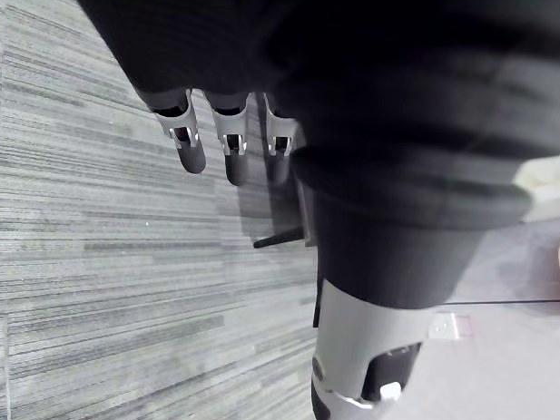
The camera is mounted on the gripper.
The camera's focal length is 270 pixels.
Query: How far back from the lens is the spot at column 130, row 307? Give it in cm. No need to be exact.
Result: approx. 60 centimeters
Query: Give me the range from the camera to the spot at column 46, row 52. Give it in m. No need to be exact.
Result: approx. 0.61 meters
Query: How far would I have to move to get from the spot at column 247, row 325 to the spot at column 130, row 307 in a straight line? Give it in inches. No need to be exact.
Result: approx. 12 inches
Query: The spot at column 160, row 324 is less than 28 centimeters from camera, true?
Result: no
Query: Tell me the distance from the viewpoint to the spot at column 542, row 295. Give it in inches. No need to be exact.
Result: approx. 27 inches
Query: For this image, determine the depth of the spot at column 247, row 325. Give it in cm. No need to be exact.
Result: approx. 78 centimeters
